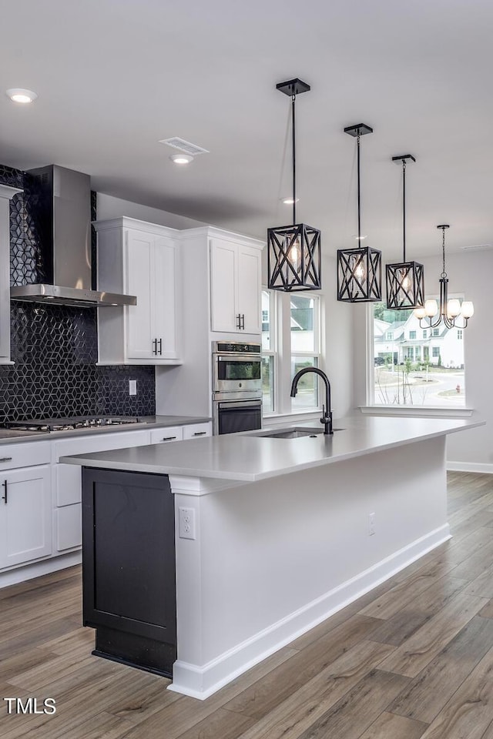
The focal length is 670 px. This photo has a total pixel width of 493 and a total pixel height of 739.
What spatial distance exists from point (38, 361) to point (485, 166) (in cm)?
343

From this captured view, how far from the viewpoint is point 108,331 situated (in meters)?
5.07

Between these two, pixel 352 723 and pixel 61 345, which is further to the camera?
pixel 61 345

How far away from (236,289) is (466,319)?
3.12 m

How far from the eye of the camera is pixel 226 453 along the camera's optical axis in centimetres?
282

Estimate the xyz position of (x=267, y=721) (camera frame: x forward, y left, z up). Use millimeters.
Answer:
(2348, -74, -1238)

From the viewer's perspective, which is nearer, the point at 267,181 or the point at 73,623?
the point at 73,623

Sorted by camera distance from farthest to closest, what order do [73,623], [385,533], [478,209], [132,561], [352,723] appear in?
[478,209], [385,533], [73,623], [132,561], [352,723]

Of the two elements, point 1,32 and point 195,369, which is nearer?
point 1,32

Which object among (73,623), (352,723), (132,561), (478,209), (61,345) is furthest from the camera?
(478,209)

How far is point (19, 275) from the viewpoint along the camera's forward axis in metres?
4.53

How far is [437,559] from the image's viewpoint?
14.4 feet

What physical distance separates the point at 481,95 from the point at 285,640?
287 cm

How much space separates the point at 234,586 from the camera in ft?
9.10

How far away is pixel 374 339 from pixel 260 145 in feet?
16.3

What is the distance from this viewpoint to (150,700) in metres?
2.50

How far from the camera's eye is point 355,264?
4.00 meters

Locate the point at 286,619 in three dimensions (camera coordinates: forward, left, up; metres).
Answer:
(3.08, -0.18, -1.15)

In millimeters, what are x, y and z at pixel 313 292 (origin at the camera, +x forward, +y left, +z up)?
(7949, -802, 921)

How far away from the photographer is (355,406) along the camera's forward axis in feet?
28.9

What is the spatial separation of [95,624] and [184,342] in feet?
9.75

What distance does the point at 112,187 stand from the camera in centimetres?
507

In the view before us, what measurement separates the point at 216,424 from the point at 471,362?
386cm
